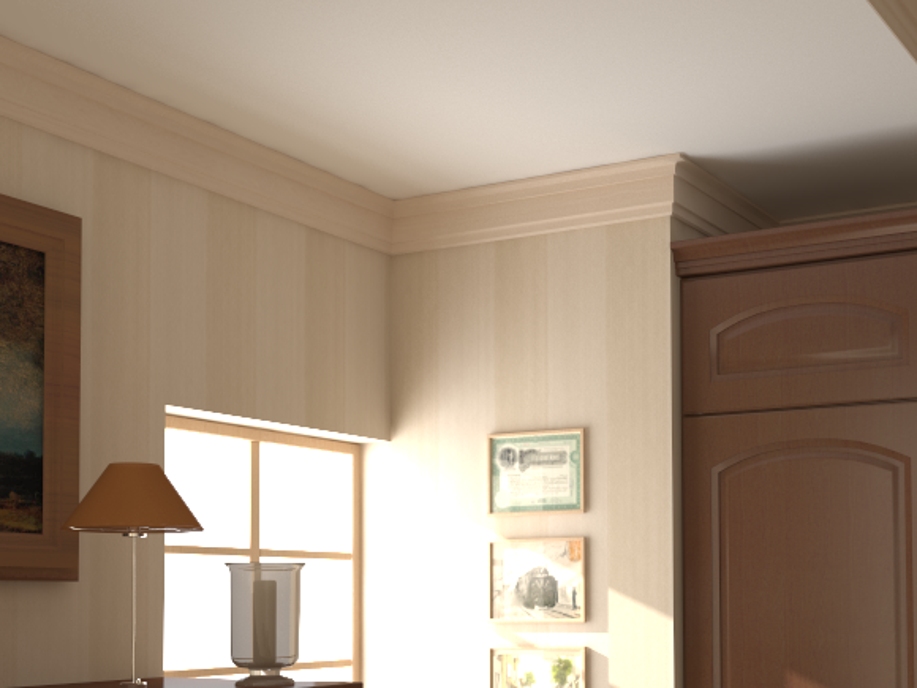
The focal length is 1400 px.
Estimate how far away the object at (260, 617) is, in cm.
255.2
